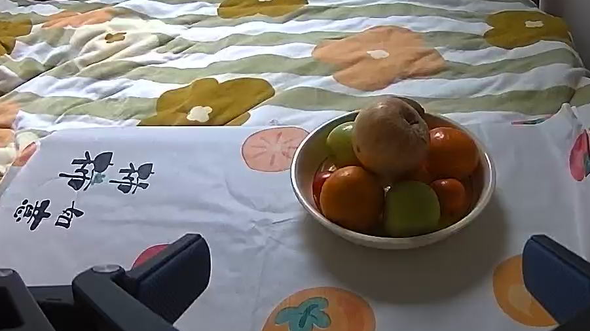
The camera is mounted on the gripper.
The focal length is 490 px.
<question>Would you be wrong to say the green apple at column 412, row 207 is in neither the centre nor the left of the picture?</question>
<answer>no</answer>
<question>To tow the green apple further from the centre of the photo, which side of it should the rope be tied to, right or left?</question>
<answer>right</answer>
